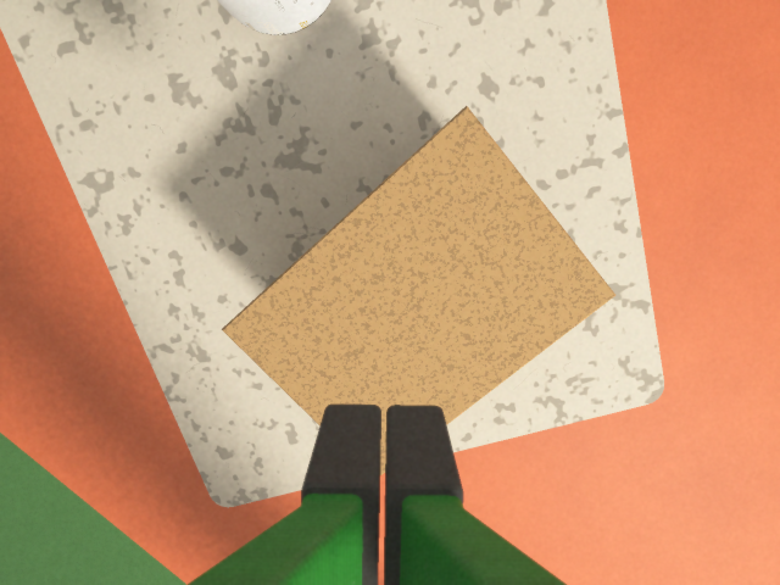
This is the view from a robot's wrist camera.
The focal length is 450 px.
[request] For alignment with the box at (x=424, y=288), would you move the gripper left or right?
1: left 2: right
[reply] 2: right
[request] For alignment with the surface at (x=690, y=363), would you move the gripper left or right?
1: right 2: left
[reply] 1: right
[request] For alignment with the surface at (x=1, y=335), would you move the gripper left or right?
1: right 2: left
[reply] 2: left
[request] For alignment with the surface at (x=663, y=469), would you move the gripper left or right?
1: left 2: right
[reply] 2: right
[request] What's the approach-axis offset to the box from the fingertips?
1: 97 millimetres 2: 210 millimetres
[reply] 1: 97 millimetres
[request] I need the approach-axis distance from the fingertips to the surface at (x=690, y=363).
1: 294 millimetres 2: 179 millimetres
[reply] 2: 179 millimetres
